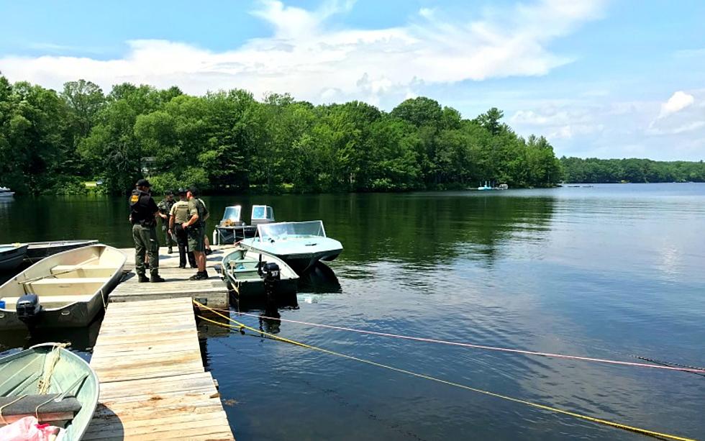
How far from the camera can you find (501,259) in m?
23.5

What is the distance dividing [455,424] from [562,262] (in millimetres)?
16905

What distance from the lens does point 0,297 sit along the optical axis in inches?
484

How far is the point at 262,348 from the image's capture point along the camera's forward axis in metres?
11.0

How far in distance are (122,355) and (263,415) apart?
2.61 metres

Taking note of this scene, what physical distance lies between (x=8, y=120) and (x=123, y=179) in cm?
1647

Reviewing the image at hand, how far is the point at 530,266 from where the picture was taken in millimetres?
21703

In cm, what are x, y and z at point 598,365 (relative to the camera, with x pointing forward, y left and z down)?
(1016, -498, 292)

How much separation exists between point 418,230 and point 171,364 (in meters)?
28.0

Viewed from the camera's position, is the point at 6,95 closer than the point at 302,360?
No

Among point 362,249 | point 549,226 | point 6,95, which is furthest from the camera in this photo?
point 6,95

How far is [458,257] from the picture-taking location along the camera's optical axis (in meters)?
23.8

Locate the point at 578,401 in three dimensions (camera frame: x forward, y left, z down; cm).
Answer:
(852, -382, 306)

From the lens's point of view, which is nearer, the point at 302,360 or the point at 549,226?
the point at 302,360

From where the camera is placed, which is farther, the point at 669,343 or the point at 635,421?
the point at 669,343

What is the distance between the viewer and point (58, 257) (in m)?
15.3

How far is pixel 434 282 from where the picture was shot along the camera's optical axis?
18.3 meters

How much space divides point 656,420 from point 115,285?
1316 centimetres

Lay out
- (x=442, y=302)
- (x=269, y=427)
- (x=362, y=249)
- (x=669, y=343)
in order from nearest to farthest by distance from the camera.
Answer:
(x=269, y=427), (x=669, y=343), (x=442, y=302), (x=362, y=249)

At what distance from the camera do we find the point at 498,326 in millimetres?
12766

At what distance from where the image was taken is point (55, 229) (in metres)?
33.3

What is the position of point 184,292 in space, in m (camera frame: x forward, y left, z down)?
(12.52, 4.18, 1.79)

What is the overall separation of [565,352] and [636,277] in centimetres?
1077
